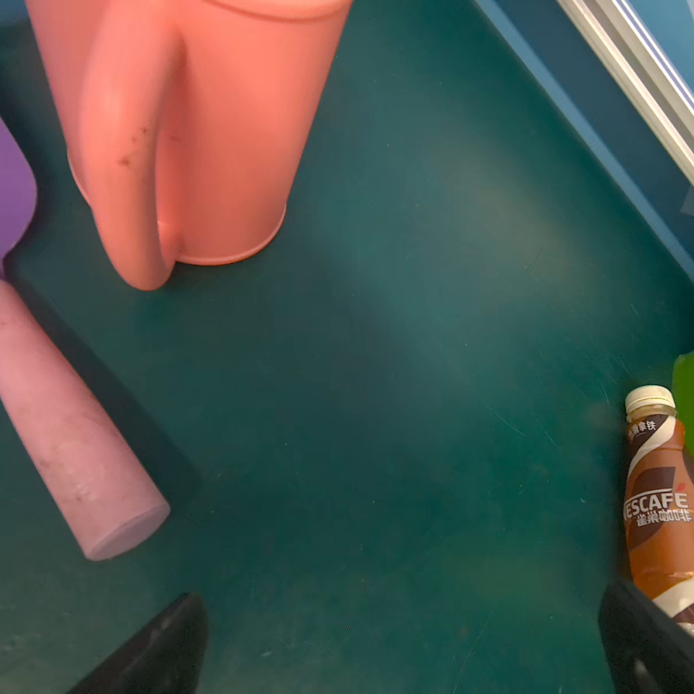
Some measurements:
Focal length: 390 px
(1) With the brown bottle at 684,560 held fixed, is a leftward move what the gripper needs to line up with it? Return a boolean.
Solution: False
(2) With respect to the brown bottle at 684,560, what is the relative position of the pink watering can at 187,85 along the camera's left/right, up/down and forward/back axes? No need to be exact.
Solution: 0.22 m left; 0.17 m up; 0.11 m back.
